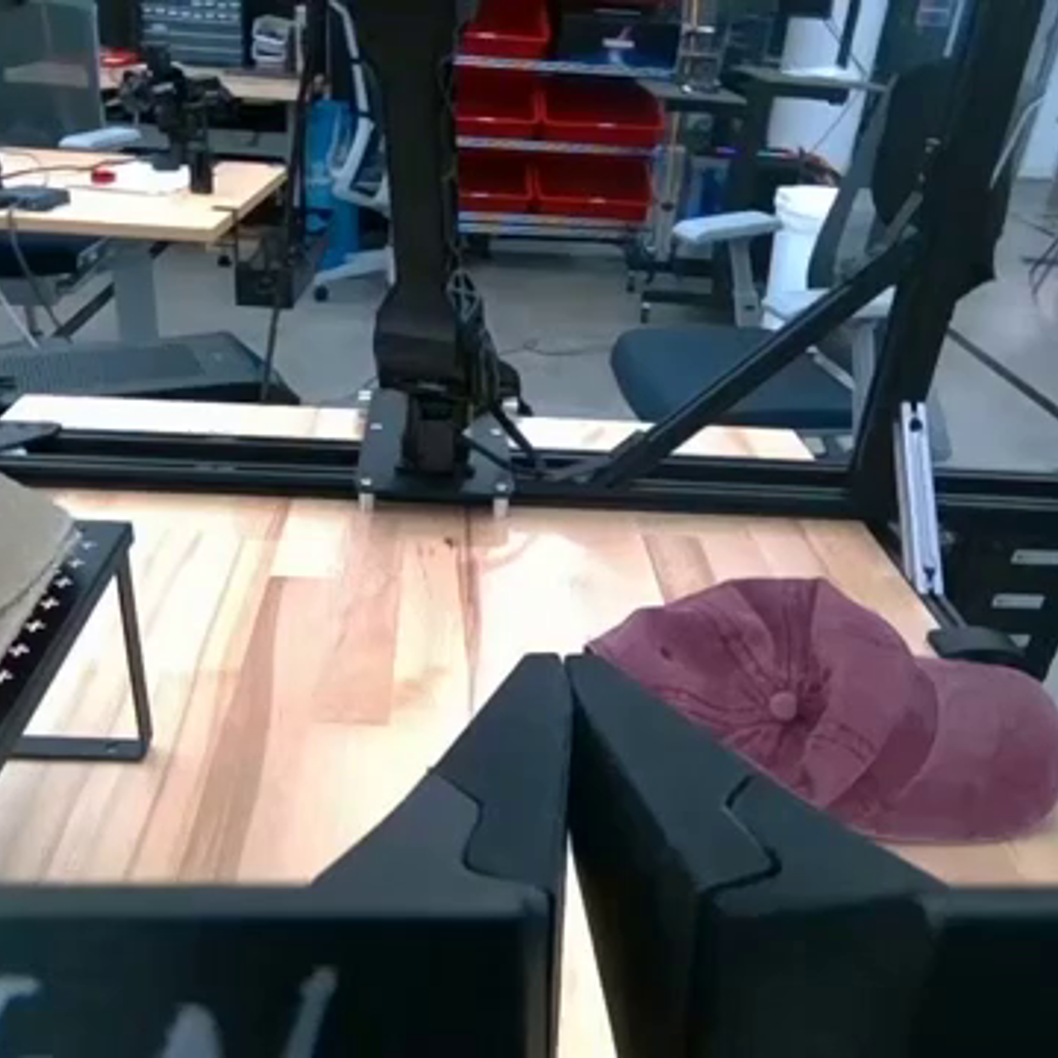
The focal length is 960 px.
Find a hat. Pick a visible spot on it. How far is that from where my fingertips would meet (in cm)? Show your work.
Where the fingertips would meet: at (572, 705), depth ≈ 11.0 cm
Hat: at (918, 745), depth ≈ 47.8 cm
Ahead = object depth − fingertip depth = 47.8 − 11.0 = 36.8 cm
Right of the fingertips ≈ 20.9 cm
Down from the fingertips ≈ 8.5 cm
Distance = √(ahead² + right² + down²) = √(36.8² + 20.9² + 8.5²) = 43.2 cm
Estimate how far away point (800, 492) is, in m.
0.823
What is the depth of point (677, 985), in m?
0.066
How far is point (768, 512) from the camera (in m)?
0.816
